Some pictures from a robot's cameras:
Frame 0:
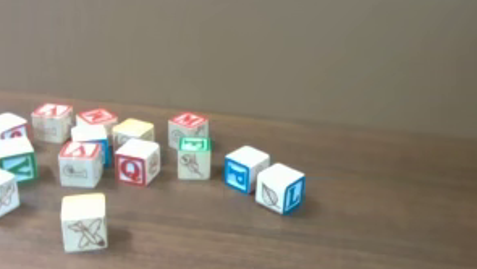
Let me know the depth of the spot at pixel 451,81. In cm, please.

59.2

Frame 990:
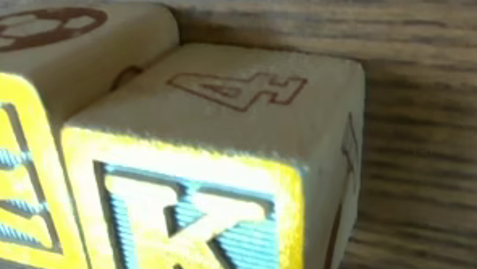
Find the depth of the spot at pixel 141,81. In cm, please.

7.1

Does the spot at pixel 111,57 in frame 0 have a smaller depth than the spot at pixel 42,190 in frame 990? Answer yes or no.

No

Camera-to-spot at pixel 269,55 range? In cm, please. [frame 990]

7.8

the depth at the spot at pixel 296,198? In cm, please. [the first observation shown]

45.7

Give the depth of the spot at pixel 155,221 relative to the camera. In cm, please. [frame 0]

44.1

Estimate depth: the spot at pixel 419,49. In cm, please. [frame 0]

58.1

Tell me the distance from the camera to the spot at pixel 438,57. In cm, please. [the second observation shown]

7.0

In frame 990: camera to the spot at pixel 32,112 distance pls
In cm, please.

6.2

